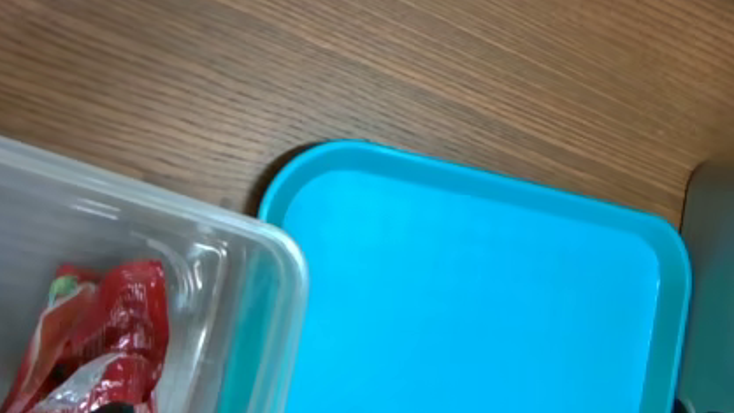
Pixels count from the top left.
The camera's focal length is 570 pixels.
From this vantage point, how far off is point (64, 278)?
(a) 24 cm
(b) 11 cm
(a) 24 cm
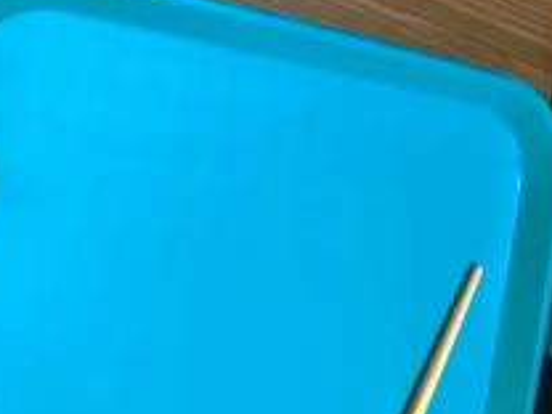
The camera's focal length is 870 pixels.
From this vantage point, how far off is point (293, 279)?
(a) 19 cm
(b) 36 cm
(c) 71 cm
(b) 36 cm
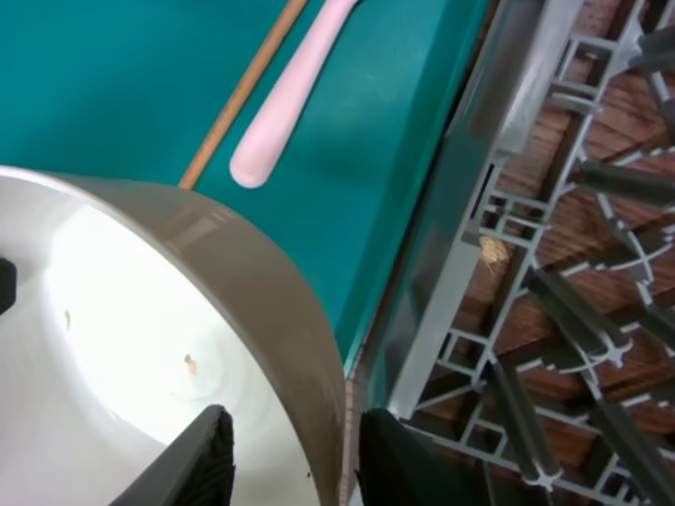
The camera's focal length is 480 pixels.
From this vantage point, how far off is point (261, 115)?
(a) 43 cm
(b) 13 cm
(c) 24 cm
(c) 24 cm
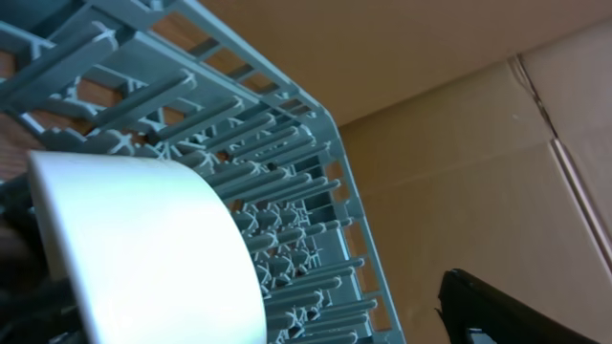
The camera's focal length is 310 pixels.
From this vantage point, how far off is point (21, 32)?
(a) 36 cm
(b) 18 cm
(c) 72 cm
(d) 9 cm
(b) 18 cm
